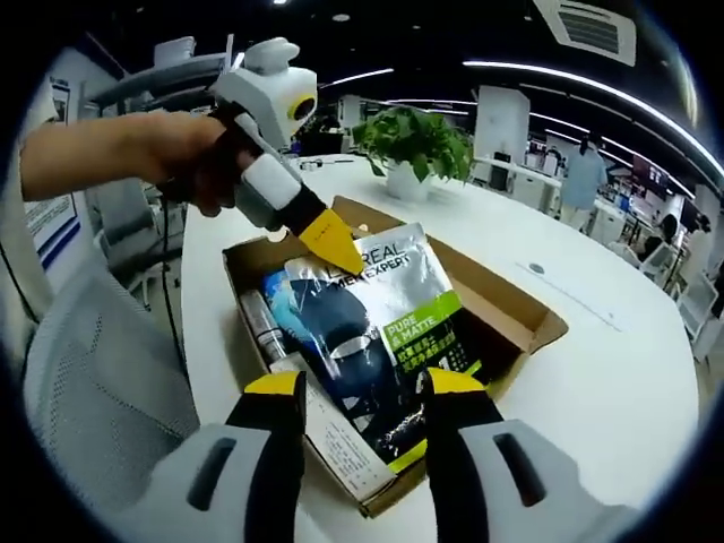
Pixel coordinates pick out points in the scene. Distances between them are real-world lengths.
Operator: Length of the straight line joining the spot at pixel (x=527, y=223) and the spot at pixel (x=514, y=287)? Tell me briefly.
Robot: About 52.1 cm.
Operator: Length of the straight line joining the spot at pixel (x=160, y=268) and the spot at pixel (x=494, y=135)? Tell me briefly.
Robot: About 615.9 cm.
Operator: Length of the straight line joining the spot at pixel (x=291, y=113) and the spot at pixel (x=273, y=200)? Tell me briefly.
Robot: About 8.4 cm.
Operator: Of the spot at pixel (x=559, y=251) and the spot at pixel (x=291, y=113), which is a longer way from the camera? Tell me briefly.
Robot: The spot at pixel (x=559, y=251), it's more distant.
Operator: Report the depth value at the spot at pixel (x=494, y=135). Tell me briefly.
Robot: I'd estimate 417.1 cm.
